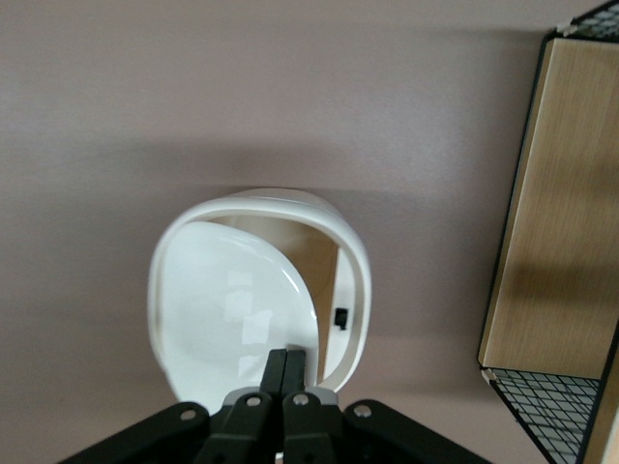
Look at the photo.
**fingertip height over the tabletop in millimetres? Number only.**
198

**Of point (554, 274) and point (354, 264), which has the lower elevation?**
point (554, 274)

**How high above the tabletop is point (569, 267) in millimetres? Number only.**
16

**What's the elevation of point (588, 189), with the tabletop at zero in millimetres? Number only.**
16

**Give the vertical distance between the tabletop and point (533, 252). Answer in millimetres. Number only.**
16

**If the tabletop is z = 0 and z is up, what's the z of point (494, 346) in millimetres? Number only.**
16

